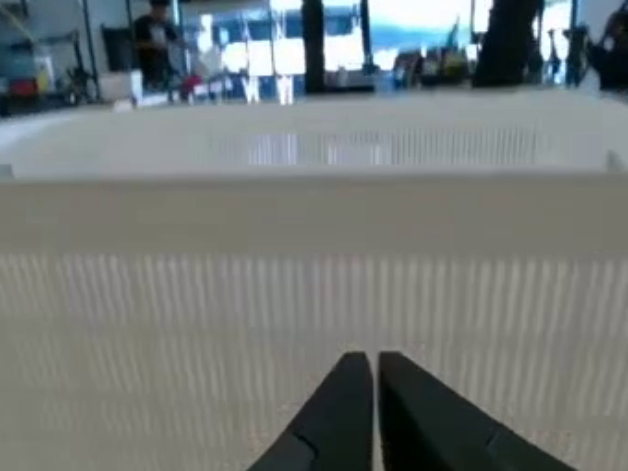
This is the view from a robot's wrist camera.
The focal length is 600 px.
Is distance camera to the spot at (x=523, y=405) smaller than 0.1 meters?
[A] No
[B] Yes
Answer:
A
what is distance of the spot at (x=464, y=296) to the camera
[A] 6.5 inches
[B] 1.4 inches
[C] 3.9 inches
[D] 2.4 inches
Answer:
A
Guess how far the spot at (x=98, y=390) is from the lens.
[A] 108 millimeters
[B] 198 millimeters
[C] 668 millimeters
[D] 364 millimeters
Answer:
B
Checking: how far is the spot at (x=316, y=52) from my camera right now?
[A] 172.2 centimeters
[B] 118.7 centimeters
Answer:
B
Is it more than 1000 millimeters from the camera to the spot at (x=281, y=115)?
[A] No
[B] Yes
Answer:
A
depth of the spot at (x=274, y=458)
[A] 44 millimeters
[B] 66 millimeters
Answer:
B
